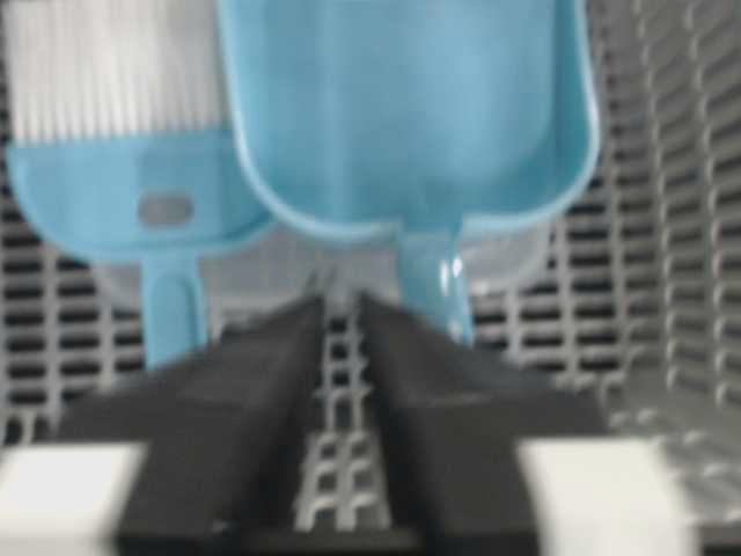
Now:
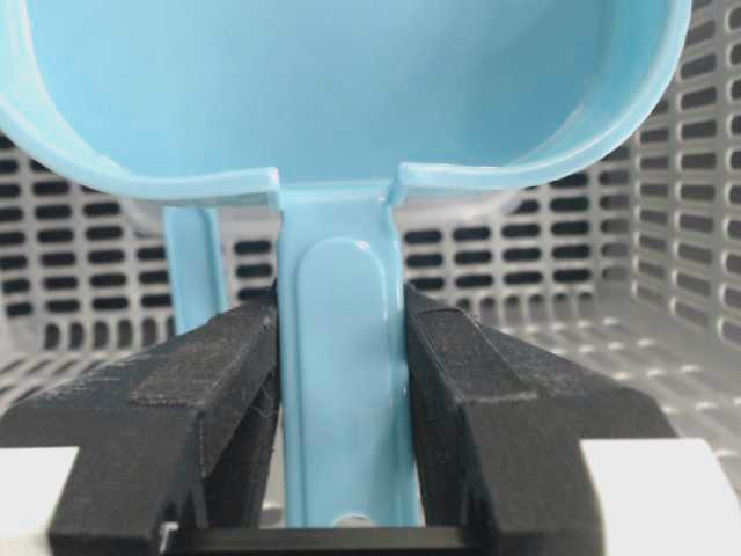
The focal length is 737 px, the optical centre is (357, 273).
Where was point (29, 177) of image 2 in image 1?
[1, 255]
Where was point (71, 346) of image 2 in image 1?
[34, 440]
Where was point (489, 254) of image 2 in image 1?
[506, 338]
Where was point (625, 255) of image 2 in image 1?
[656, 339]
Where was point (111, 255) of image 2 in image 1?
[85, 339]
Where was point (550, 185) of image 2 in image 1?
[569, 264]
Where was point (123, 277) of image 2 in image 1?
[98, 363]
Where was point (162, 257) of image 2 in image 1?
[140, 341]
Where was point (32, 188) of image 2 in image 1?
[3, 266]
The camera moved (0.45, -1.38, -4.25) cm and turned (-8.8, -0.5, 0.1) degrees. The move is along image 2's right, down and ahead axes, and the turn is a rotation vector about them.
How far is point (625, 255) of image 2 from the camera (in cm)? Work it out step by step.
Match in image 1: (656, 339)
Lens distortion: small
With the camera's turn undone = (656, 339) rotated by (8.8, 0.5, -0.1) degrees = (663, 225)
Shift in x = 663 - 625 = 38 px
Pixels from centre = 663 - 357 = 306 px
Depth = (focal length * move right - pixels from centre * move ahead) / shift = (737 * 0.45 - 306 * (-4.25)) / 38 = (331.65 - (-1300.5)) / 38 = 1632.15 / 38 = 43.0 cm
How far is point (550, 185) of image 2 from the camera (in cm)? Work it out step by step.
Match in image 1: (569, 264)
Lens distortion: small
With the camera's turn undone = (569, 264) rotated by (8.8, 0.5, -0.1) degrees = (579, 149)
Shift in y = 149 - 185 = -36 px
Pixels from centre = 149 - 273 = -124 px
Depth = (focal length * move down - pixels from centre * move ahead) / shift = (737 * (-1.38) - (-124) * (-4.25)) / (-36) = (-1017.06 - 527) / (-36) = -1544.06 / (-36) = 42.9 cm
